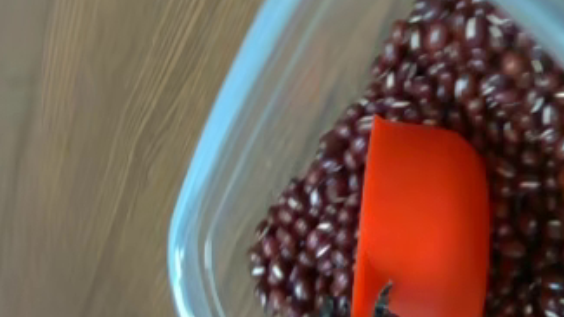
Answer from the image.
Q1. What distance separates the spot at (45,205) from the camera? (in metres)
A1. 0.512

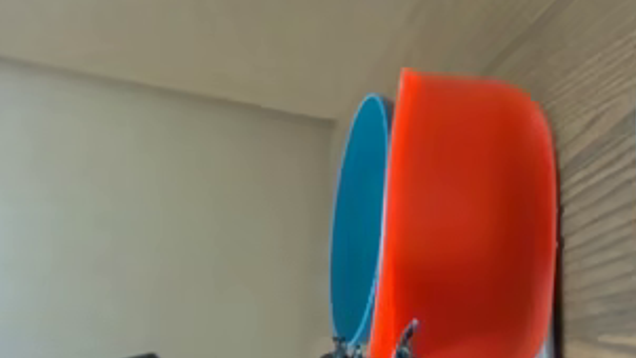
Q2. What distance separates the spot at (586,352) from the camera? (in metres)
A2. 0.346

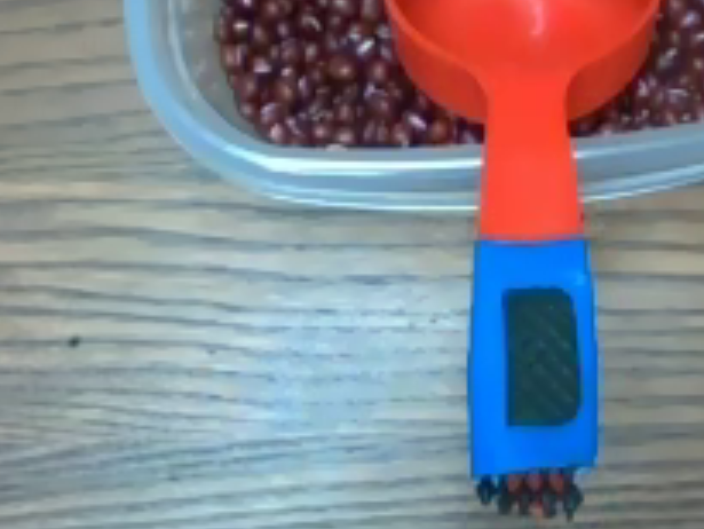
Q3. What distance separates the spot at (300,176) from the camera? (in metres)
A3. 0.232

